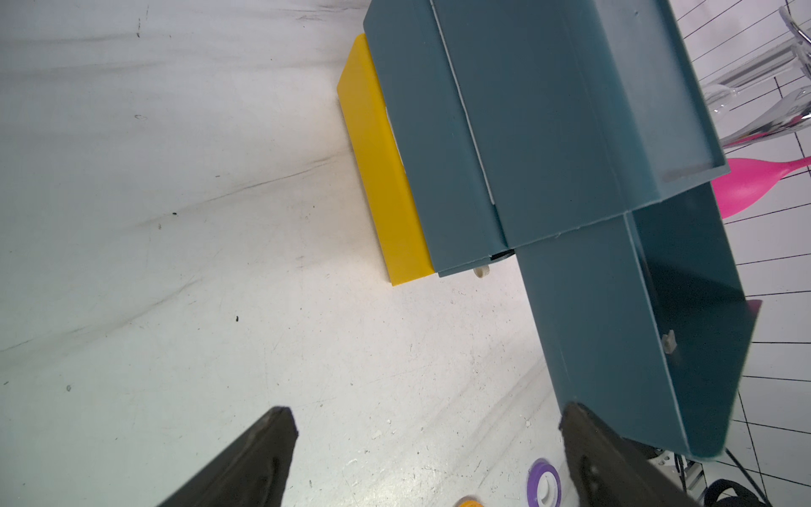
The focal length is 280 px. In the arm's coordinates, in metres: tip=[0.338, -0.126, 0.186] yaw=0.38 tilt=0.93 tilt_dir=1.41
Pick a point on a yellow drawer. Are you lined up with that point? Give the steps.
Yellow drawer: pixel (386, 175)
Where the gripper would land if lowered vertically: (299, 375)
Offset right in the picture: about 0.043 m
Offset up in the picture: about 0.154 m
Picture right, in the arm's axes = (cos(yaw), sin(yaw)) = (cos(0.38), sin(0.38)) = (0.929, 0.371)
Picture up, in the arm's axes = (-sin(yaw), cos(yaw)) = (-0.371, 0.929)
Move = offset right * picture right + offset up * picture up = 0.043 * (0.929, 0.371) + 0.154 * (-0.371, 0.929) = (-0.017, 0.159) m
New position = tip + move = (0.338, -0.126) + (-0.017, 0.159) = (0.321, 0.033) m
Distance to move = sqrt((-0.017)^2 + 0.159^2) = 0.160 m
Lined up (within 0.02 m)? 0.160 >= 0.02, so no
